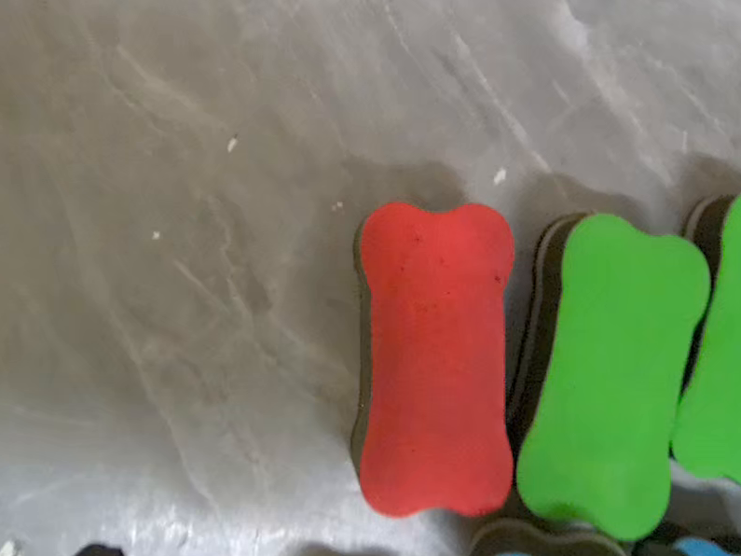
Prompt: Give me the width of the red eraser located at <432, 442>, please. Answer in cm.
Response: The red eraser located at <432, 442>: about 3.4 cm.

